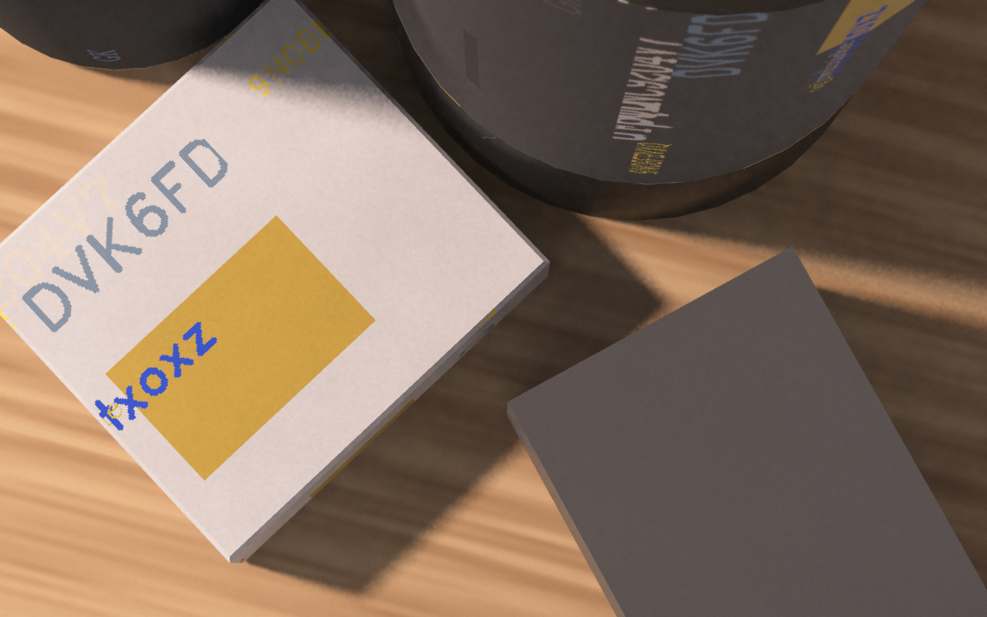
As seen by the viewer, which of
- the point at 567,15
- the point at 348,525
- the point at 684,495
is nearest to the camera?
the point at 567,15

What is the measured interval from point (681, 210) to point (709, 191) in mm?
15

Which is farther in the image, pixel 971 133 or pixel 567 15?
pixel 971 133

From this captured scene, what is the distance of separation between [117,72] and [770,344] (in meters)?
0.130

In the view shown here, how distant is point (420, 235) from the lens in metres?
0.381

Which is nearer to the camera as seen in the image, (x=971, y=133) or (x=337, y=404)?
(x=337, y=404)

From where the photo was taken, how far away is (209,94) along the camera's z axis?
1.257 ft

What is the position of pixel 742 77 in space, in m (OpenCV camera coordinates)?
(0.031, -0.029, 0.283)

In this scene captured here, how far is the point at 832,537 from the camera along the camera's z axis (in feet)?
1.178

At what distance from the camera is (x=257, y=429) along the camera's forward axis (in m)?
0.377

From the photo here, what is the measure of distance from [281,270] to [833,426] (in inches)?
3.78

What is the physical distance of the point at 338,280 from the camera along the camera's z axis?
0.380 m

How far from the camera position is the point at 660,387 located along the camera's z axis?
0.362 metres

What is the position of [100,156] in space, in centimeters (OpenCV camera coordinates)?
(-6.7, -2.6, 38.2)

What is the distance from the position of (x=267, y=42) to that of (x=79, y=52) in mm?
33

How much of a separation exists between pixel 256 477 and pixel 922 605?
111 mm

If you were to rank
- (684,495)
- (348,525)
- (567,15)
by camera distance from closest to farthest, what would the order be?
(567,15), (684,495), (348,525)

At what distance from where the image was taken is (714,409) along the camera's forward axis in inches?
14.22

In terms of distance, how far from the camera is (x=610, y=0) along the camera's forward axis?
24.9 cm

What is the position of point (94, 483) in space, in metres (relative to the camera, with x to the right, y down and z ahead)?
(-0.071, 0.031, 0.397)

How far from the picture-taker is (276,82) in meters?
0.383

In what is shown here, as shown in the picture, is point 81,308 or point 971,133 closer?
point 81,308

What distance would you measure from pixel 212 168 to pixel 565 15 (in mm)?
132
